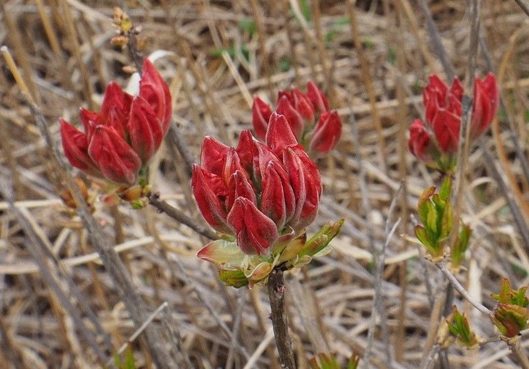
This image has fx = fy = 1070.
Q1. Farther one, the green leaf at (222,253) or the thin dry stick at (180,216)?
(a) the thin dry stick
(b) the green leaf
A1. (a) the thin dry stick

Q2. the flower bud with pointed tip at (156,94) or the spot at pixel (294,218) nearer to camera
(a) the spot at pixel (294,218)
(b) the flower bud with pointed tip at (156,94)
A2. (a) the spot at pixel (294,218)

Q3. Along the viewing direction, how far away is the spot at pixel (123,108)?
(a) 48.5 centimetres
(b) 22.7 centimetres
A3. (a) 48.5 centimetres

Q4. Distance of the spot at pixel (420,151) from the lens?
(a) 53.4 centimetres
(b) 81.8 centimetres
A4. (a) 53.4 centimetres

Q5. please estimate depth for the spot at pixel (486,88)
(a) 53.3 centimetres
(b) 24.6 centimetres
A5. (a) 53.3 centimetres

Q6. Estimate the distance that separates the green leaf at (222,253) and the thin dry stick at (180,216).
(a) 15.0 centimetres
(b) 7.9 centimetres
A6. (b) 7.9 centimetres

Q7. Determine the distance from the spot at pixel (294,218) to the flower bud with pointed tip at (156,94).
(a) 11.8 centimetres
(b) 19.4 centimetres
A7. (a) 11.8 centimetres

